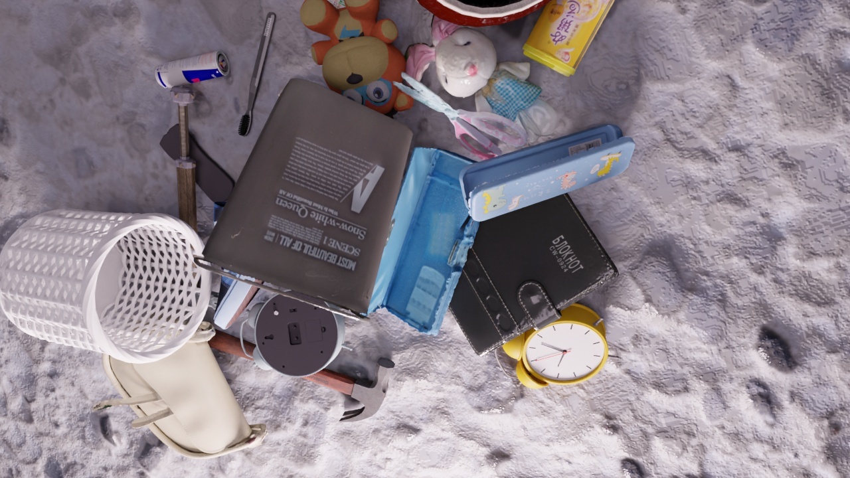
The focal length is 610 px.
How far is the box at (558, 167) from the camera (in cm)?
71.2
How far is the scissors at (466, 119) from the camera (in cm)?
71.1
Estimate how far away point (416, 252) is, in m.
0.707
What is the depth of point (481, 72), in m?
0.659
